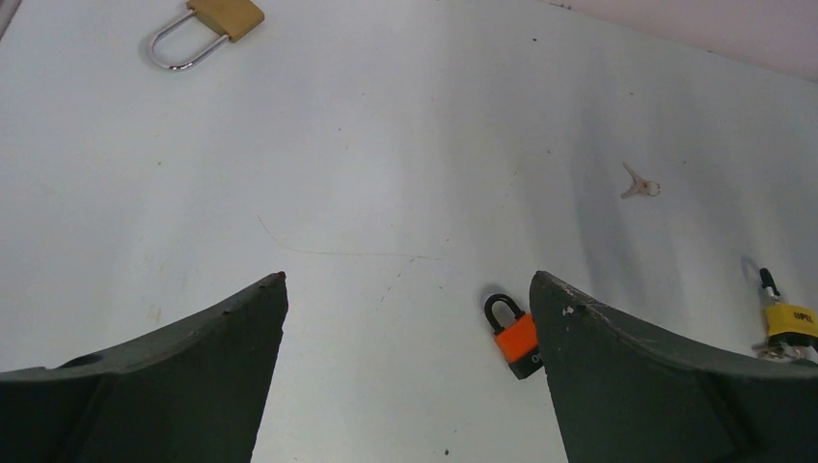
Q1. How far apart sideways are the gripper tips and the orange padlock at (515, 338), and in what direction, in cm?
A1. 9.1cm right

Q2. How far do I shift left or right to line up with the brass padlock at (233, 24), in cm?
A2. 17.2cm left

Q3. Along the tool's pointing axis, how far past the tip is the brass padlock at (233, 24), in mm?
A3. 333mm

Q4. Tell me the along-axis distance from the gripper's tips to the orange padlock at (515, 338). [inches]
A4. 3.1in

